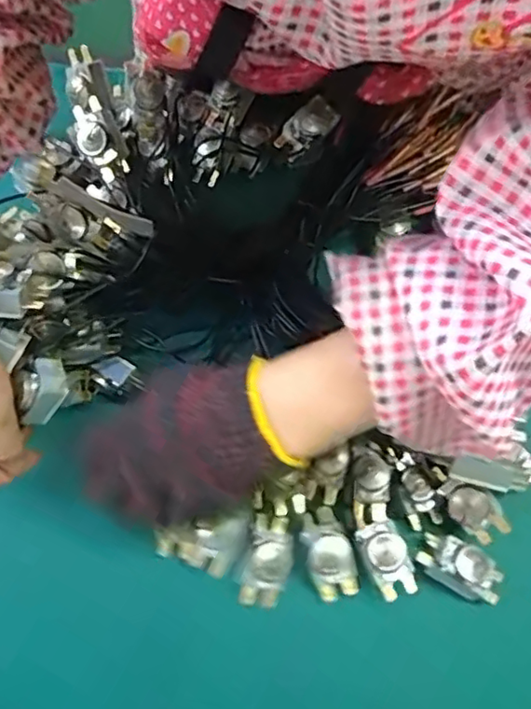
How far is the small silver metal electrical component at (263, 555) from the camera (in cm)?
41.0
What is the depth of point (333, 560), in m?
0.403
